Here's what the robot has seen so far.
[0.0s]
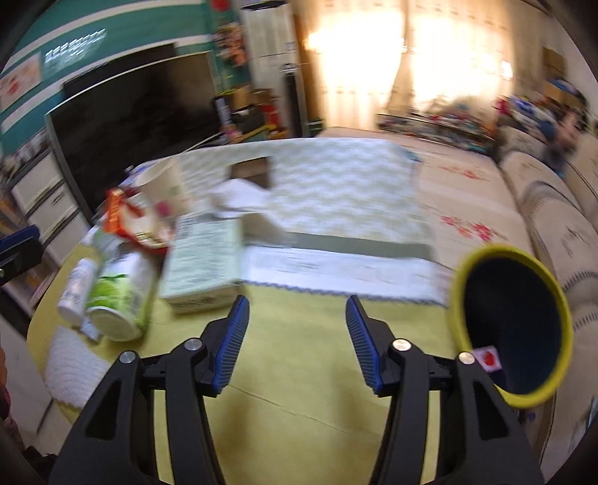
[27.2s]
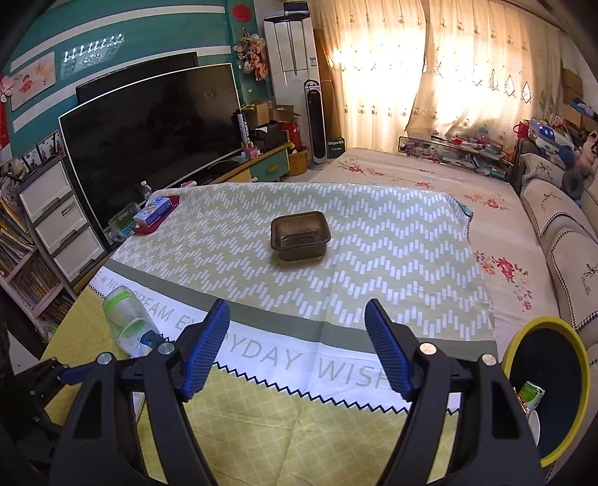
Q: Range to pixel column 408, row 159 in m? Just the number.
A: 1.97
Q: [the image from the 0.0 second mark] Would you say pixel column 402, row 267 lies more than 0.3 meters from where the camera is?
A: Nope.
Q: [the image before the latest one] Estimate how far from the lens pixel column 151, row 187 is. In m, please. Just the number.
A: 0.23
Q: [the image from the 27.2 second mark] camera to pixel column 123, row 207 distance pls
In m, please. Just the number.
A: 1.20
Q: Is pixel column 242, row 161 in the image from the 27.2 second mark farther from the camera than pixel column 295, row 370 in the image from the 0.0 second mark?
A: Yep.
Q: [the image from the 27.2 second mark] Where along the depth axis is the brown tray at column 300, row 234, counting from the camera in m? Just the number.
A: 0.28
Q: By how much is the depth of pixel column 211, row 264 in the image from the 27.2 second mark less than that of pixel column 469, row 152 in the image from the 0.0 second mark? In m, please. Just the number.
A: 1.32
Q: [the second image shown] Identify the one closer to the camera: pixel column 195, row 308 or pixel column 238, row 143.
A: pixel column 195, row 308
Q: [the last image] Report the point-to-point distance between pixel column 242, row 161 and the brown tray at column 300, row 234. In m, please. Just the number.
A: 1.64
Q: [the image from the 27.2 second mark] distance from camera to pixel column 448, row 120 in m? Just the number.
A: 1.86
